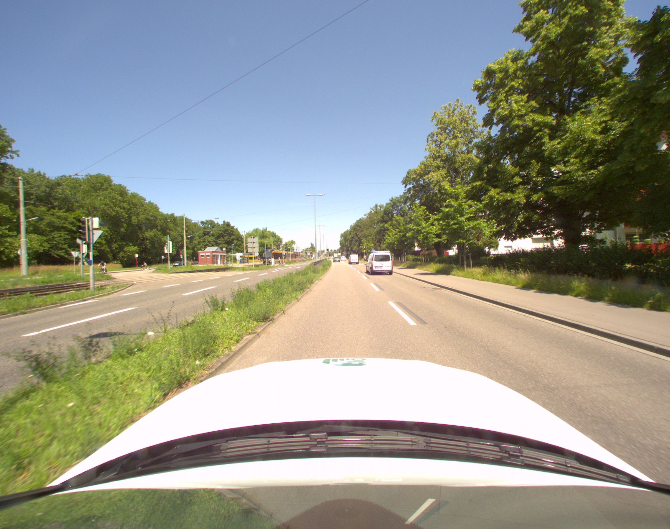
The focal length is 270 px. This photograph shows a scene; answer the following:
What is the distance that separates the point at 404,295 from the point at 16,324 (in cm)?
1188

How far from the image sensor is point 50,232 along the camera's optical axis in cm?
5218

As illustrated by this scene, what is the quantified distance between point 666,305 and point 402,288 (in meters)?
7.91

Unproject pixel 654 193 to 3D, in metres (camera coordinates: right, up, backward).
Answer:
(11.13, 2.45, -9.01)

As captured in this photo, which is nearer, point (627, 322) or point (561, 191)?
point (627, 322)

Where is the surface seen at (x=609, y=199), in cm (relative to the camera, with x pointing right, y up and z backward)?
(1512, 351, -1432)

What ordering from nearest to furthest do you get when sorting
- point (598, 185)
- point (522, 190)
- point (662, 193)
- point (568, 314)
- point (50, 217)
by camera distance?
point (568, 314) → point (662, 193) → point (598, 185) → point (522, 190) → point (50, 217)

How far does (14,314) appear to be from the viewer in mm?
8961

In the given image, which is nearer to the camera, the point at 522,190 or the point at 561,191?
the point at 561,191

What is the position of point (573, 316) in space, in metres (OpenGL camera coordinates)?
(5.28, -1.14, -5.85)

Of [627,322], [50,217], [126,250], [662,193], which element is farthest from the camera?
[126,250]

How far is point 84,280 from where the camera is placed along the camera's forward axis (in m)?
21.0

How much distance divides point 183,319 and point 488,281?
41.7ft

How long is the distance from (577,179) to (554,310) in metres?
11.1

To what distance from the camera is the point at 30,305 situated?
961 centimetres

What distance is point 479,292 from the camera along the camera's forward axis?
986 cm

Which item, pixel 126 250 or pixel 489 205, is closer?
pixel 489 205

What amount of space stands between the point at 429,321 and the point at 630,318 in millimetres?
3995

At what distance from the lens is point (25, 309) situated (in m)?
9.31

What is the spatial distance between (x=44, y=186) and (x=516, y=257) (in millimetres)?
81718

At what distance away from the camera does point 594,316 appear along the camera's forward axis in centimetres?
584

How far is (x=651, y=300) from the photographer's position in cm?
629

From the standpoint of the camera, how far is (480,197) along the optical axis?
64.9 feet
